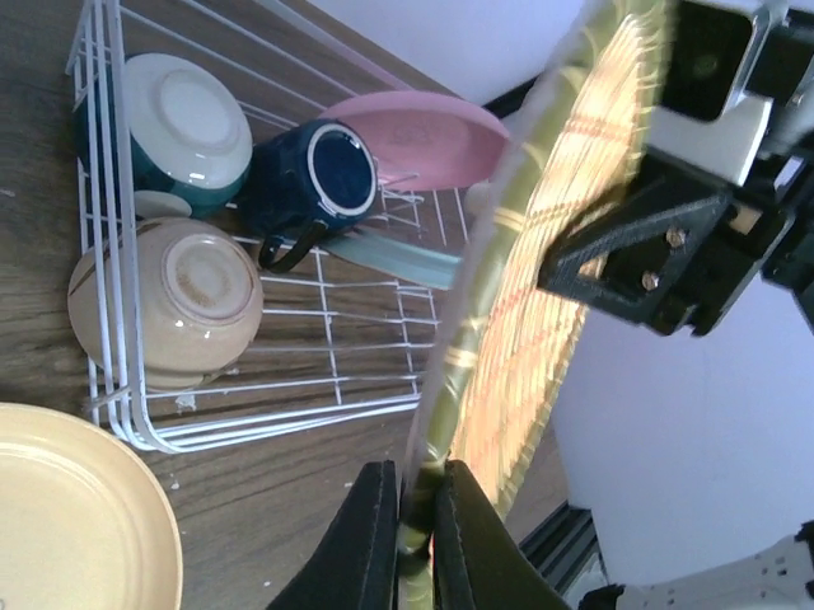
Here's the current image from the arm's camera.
Determine the axial distance between the fingertips and the dish rack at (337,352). about 34.2 centimetres
In the image from the wrist camera, what shift lines the gripper up on the plate at (89,530)? 18.3 centimetres to the left / 15.9 centimetres down
aligned with the dark mug at (309,189) within 3 centimetres? (yes/no) no
